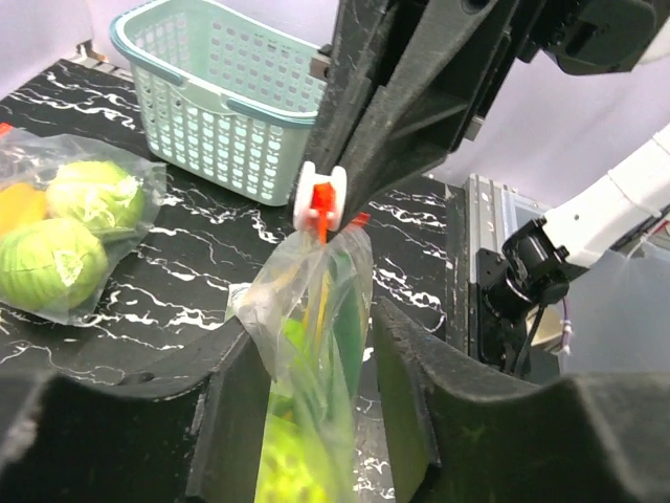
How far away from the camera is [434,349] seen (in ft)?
0.306

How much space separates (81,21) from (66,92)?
17.7 cm

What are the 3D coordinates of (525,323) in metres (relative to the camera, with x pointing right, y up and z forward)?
(0.271, -0.095, 0.560)

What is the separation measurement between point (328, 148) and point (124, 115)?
638 millimetres

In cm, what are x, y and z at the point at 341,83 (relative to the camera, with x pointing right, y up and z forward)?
(0.4, 5.1, 12.2)

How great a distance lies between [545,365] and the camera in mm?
539

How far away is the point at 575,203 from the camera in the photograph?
1.487 ft

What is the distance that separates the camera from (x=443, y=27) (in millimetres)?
117

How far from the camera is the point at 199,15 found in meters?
0.582

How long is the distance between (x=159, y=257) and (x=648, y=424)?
520mm

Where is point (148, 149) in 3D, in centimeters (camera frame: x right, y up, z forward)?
(-26.8, 15.6, 60.9)

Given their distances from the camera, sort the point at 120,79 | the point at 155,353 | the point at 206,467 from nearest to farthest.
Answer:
the point at 206,467 < the point at 155,353 < the point at 120,79

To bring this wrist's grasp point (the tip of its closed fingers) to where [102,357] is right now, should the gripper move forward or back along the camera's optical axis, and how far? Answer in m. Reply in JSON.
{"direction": "forward", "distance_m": 0.259}

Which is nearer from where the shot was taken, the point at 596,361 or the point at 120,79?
the point at 596,361

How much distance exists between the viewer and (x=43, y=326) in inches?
16.23

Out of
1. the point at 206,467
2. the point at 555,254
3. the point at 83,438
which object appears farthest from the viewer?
the point at 555,254

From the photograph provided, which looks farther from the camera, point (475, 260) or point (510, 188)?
point (510, 188)

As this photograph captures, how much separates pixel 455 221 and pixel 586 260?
25.0cm

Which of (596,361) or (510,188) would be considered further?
(510,188)

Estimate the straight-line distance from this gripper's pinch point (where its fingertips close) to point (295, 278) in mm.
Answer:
28

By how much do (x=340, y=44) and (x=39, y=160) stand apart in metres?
0.521

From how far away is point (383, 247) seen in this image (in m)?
0.603

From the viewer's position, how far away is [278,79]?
0.619 m

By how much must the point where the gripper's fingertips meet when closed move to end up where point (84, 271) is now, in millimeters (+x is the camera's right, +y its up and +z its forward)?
(-229, 2, 236)

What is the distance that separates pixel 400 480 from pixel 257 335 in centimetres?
5.0

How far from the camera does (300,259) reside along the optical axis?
0.412 feet

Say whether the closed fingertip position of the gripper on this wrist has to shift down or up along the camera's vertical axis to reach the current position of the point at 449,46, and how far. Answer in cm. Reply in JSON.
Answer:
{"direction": "up", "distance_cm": 7.8}
